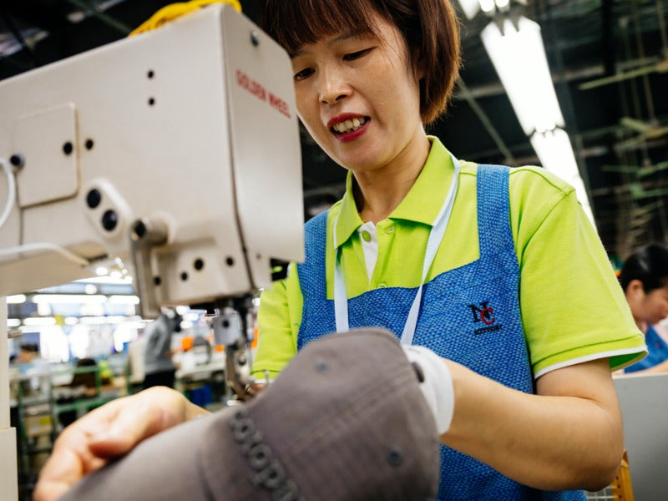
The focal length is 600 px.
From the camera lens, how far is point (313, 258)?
1150mm

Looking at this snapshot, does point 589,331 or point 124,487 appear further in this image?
point 589,331

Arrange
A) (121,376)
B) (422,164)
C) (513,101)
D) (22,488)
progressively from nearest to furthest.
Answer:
(422,164)
(513,101)
(22,488)
(121,376)

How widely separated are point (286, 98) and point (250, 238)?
224 millimetres

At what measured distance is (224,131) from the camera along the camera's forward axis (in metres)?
0.66

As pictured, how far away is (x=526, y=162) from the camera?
36.3 feet

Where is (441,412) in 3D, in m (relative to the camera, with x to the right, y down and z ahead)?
(0.10, 0.16, 0.58)

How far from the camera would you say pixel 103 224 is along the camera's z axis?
0.70m

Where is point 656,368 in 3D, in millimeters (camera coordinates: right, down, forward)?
(1632, 598, 3058)

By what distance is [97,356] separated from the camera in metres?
8.83

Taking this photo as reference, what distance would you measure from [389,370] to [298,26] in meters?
0.66

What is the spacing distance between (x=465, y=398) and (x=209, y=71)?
17.5 inches

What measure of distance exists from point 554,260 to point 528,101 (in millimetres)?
3385

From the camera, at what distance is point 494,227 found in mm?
944

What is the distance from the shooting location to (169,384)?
5795 mm

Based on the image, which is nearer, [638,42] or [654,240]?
[638,42]

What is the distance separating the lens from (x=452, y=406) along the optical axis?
1.92 feet

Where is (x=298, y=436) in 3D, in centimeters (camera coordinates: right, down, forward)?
(-3, 15, 47)

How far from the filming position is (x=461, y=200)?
1.03 metres

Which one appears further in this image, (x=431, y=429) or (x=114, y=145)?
(x=114, y=145)

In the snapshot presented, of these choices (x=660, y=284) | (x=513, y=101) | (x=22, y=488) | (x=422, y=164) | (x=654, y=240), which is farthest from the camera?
(x=654, y=240)

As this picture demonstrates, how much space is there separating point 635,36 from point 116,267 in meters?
7.45

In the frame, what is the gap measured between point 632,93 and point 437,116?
771 centimetres
